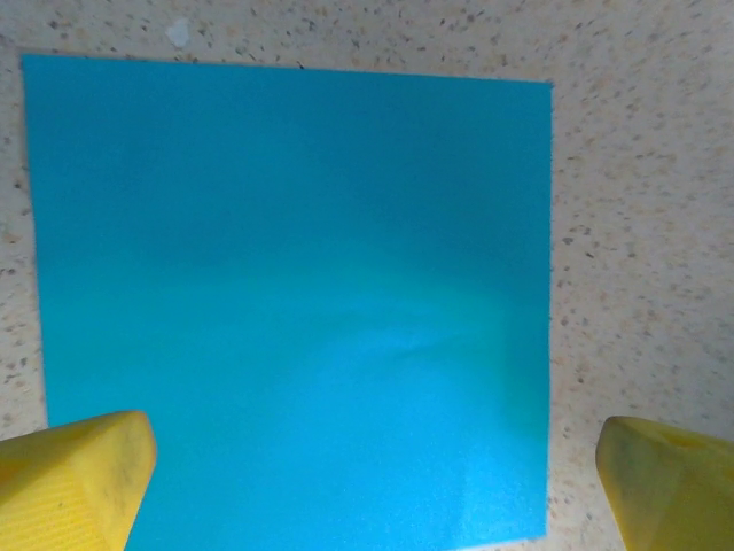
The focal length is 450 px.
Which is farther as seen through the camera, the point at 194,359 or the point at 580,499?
the point at 580,499

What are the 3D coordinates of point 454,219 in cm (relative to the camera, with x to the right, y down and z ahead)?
(3.5, -2.2, 17.8)

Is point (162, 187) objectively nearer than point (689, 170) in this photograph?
Yes

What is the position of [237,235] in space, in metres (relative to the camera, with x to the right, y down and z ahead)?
(-0.047, -0.014, 0.164)

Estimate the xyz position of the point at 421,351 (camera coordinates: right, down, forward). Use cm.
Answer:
(2.2, 3.1, 17.9)

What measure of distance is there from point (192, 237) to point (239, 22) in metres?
0.08

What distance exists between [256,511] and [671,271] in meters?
0.20

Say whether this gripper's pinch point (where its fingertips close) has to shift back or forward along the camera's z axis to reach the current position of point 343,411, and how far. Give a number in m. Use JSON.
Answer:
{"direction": "forward", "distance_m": 0.082}

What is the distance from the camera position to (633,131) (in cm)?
19.0

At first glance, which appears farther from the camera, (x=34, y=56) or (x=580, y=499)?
(x=580, y=499)

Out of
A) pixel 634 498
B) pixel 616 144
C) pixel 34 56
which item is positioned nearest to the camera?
pixel 634 498

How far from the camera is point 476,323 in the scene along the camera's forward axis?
0.18 metres

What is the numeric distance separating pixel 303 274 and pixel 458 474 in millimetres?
105

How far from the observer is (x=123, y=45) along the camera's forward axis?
153 millimetres

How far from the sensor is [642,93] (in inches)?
7.47

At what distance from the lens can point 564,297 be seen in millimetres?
189

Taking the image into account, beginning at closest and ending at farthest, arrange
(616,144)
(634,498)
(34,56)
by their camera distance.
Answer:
(634,498) < (34,56) < (616,144)

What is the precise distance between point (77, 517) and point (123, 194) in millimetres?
114

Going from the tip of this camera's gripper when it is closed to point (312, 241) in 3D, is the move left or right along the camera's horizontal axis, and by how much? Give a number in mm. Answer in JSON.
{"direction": "left", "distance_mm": 22}

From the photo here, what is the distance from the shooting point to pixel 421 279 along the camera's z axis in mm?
177

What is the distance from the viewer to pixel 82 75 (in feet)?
0.50

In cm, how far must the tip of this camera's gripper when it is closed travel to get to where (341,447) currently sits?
9.0

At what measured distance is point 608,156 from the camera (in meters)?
0.19

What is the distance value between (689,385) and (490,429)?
0.10 meters

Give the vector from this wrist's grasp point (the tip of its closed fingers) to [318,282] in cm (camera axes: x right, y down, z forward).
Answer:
(-2.0, -3.1, 7.7)

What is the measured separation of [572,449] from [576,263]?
0.267 ft

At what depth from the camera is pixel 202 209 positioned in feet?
0.53
